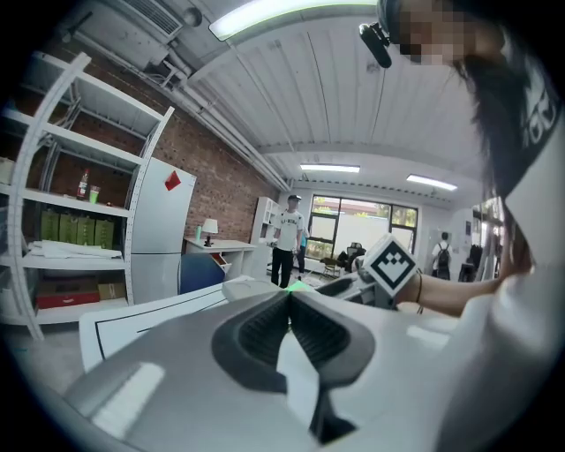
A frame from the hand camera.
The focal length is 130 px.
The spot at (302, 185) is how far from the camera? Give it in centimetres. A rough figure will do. I'd say 437 centimetres.
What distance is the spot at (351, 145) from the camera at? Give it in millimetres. I'd say 2099 millimetres.
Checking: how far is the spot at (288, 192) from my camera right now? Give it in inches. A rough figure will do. The depth is 180 inches.
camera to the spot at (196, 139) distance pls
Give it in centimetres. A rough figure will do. 163 centimetres or so.
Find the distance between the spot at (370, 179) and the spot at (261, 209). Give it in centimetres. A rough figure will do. It comes to 315 centimetres.
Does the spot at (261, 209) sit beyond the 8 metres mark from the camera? Nope.
